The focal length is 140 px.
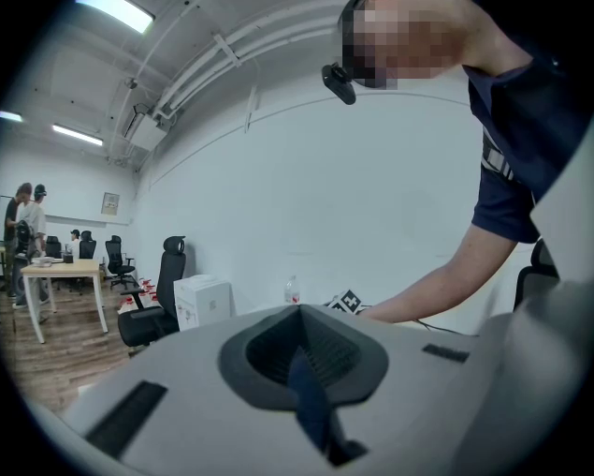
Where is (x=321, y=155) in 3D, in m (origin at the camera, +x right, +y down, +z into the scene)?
(0.143, -0.488, 0.753)

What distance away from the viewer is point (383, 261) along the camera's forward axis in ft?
2.019

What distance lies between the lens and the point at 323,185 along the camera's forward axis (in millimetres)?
743

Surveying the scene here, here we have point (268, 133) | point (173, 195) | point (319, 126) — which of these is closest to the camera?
point (319, 126)

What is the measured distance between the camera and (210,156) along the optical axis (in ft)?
3.788

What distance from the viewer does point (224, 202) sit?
1017mm

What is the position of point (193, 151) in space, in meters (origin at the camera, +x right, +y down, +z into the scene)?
(-1.263, -1.052, 1.321)

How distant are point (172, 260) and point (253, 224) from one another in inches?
34.26

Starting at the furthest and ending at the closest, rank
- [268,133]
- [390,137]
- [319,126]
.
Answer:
[268,133], [319,126], [390,137]

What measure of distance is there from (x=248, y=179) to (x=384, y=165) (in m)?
0.874

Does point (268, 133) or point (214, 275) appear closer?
point (268, 133)

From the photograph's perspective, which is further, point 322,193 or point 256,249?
point 256,249

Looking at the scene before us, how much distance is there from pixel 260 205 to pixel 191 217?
0.869 metres

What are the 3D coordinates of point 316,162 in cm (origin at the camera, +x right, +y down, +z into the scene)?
(11.5, -44.2, 76.2)

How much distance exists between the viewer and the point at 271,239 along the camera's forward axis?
84.3cm

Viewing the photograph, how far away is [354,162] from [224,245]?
3.339 ft

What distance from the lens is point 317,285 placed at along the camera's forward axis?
727 millimetres

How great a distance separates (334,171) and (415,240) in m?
0.553

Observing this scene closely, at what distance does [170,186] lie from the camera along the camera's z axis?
149.0 centimetres

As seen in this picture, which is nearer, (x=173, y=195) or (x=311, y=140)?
(x=311, y=140)

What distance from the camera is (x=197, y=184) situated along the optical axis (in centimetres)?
119.8

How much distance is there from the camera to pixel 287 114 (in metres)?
0.855

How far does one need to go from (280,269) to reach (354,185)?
2.043ft
